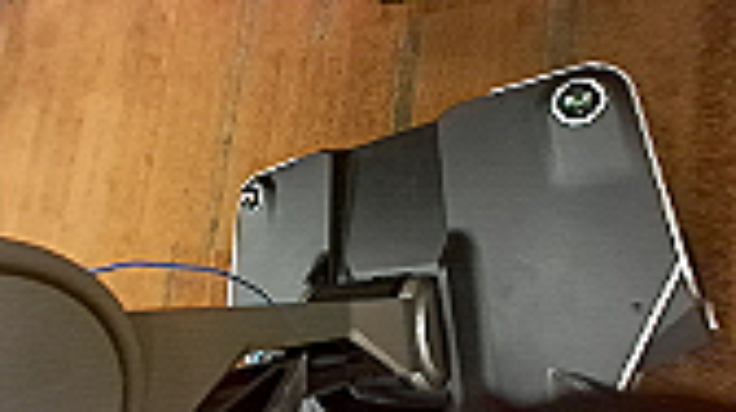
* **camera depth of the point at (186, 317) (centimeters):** 21.5
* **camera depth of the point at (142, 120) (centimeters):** 157.8
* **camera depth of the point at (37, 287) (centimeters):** 14.7
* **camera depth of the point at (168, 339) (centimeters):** 20.4
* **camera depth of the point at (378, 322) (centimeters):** 36.5
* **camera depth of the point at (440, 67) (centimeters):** 85.1
